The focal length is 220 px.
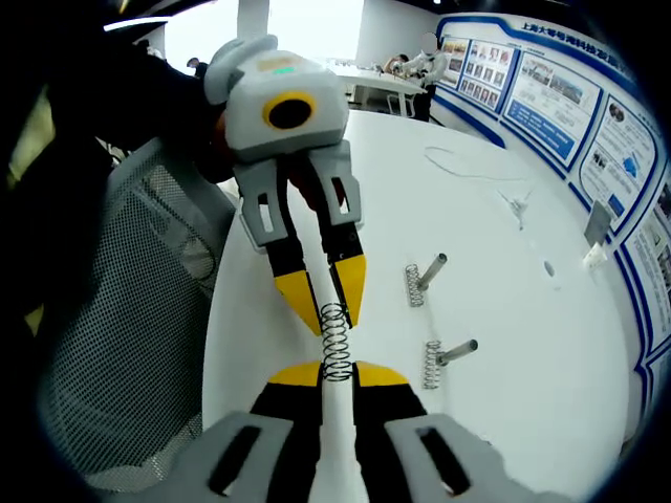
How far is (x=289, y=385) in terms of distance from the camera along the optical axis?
0.075 meters

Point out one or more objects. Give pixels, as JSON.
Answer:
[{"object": "mesh chair", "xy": [126, 274]}]

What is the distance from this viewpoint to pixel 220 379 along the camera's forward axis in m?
0.169

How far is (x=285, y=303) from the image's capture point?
0.227 m

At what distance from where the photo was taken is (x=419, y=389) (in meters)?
0.183

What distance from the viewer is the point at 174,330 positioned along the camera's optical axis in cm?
17.9

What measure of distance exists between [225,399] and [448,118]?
4058mm

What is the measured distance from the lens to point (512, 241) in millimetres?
335

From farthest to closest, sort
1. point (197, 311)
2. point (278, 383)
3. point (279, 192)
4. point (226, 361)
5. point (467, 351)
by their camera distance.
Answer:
1. point (197, 311)
2. point (226, 361)
3. point (467, 351)
4. point (279, 192)
5. point (278, 383)

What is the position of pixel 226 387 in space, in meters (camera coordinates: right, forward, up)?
(-0.107, 0.166, -0.123)

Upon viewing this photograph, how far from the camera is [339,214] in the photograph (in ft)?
0.455

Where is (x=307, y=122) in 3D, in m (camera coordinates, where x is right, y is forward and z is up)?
(-0.018, 0.106, 0.077)

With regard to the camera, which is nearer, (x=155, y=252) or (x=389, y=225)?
(x=155, y=252)

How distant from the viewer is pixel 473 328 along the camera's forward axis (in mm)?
226

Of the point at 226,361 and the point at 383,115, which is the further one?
the point at 383,115

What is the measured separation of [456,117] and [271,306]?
377.6 cm

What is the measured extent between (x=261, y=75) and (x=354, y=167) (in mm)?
345

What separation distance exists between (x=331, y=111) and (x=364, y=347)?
0.201 meters
